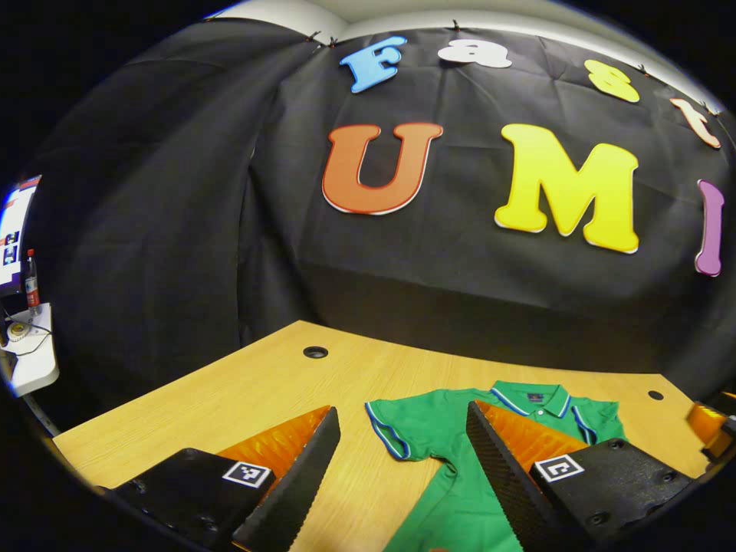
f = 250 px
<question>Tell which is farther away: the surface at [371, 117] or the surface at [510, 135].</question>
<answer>the surface at [371, 117]</answer>
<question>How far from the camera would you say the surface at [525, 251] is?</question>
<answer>0.411 m</answer>
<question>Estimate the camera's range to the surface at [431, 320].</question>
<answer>0.520 m</answer>
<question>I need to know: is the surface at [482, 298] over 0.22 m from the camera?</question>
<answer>yes</answer>
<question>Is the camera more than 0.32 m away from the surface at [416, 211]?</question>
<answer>yes</answer>
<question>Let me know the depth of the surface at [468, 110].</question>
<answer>0.401 m</answer>
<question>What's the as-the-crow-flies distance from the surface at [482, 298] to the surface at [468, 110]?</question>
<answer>0.491 m</answer>
